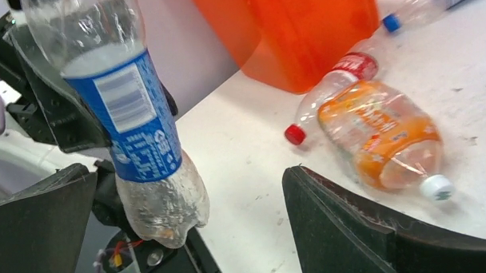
In this gripper camera view, is the white cap at (436, 188) too wide to fit between fingers that open to 0.01 m? Reply YES or NO. -> YES
Which way, right or left, should the white cap at (436, 188) be shifted to be centred horizontally in the image? -> left
If someone slid the blue cap at (391, 23) over to the white cap at (436, 188), would it travel up or down in the frame? -> down
Toward the white cap at (436, 188): does the blue cap at (391, 23) go closer to the camera or farther from the camera? -> closer
State which way the blue cap at (391, 23) must move sideways for it to be horizontally centred in the photo. -> left
